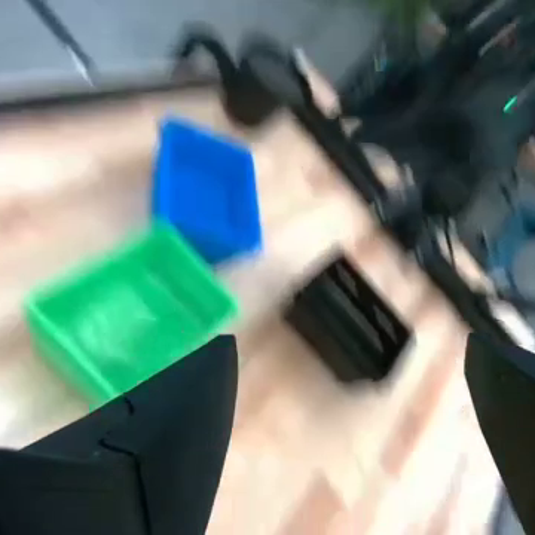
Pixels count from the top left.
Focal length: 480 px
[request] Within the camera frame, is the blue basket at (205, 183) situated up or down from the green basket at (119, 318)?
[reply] up
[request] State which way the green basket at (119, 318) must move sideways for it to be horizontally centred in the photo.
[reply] right
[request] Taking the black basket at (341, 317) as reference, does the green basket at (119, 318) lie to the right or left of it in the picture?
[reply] left
